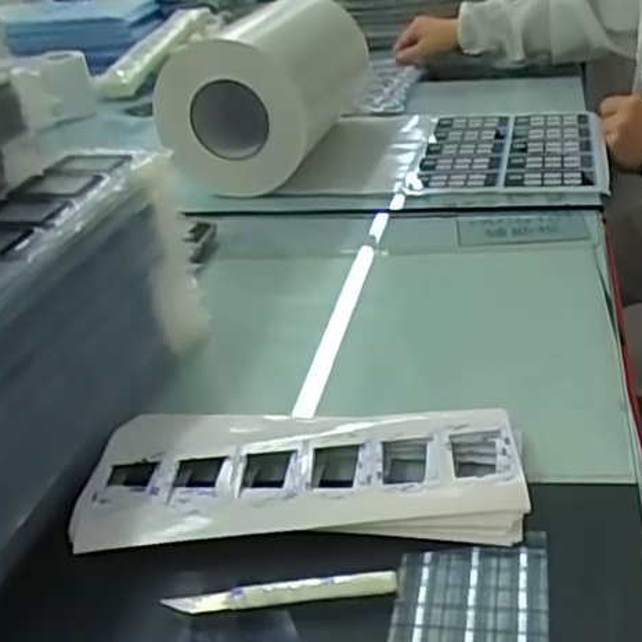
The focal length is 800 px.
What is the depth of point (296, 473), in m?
0.434
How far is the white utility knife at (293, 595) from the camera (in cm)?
37.8
